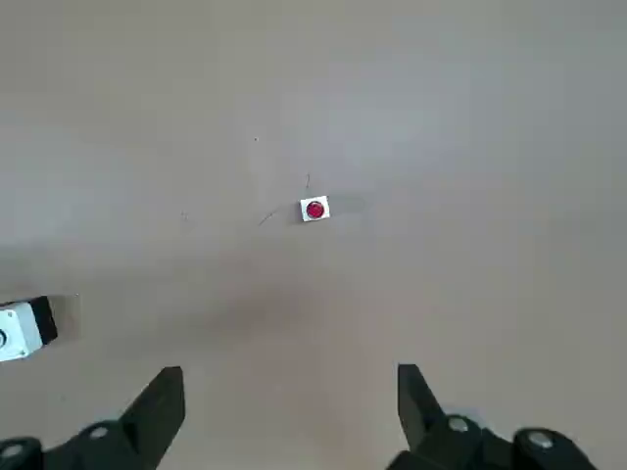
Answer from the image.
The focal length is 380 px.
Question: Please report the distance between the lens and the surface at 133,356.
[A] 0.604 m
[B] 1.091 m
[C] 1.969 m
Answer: A

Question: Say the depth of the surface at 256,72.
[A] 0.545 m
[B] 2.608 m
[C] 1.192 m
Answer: A

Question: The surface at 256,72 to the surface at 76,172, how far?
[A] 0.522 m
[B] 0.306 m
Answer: B

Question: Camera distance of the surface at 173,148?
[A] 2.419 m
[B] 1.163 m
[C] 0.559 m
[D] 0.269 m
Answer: C

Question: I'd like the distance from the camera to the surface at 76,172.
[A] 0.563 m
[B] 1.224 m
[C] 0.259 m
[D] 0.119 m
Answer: A

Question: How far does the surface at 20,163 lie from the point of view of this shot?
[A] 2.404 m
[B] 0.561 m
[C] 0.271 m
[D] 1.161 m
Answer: B

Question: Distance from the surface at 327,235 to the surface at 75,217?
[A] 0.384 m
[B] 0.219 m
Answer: A

